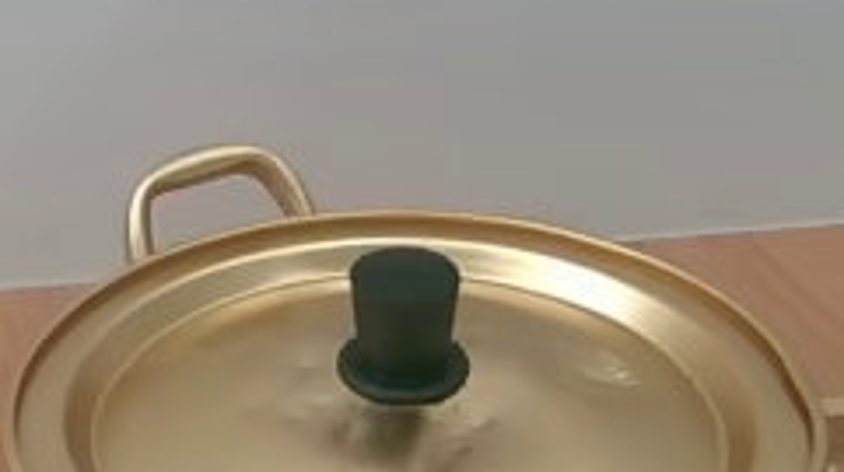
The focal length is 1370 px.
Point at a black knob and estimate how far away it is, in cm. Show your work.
Position in the image: (404, 361)
Edges: (402, 246), (402, 403)
Size in pixels = 403 - 246 = 157 px
Physical size ≈ 3.3 cm
Depth = focal length × physical size / size in pixels = 1370 × 3.3 / 157 = 28.8 cm
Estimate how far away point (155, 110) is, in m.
0.469
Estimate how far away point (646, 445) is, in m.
0.276
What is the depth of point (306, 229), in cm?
35.7
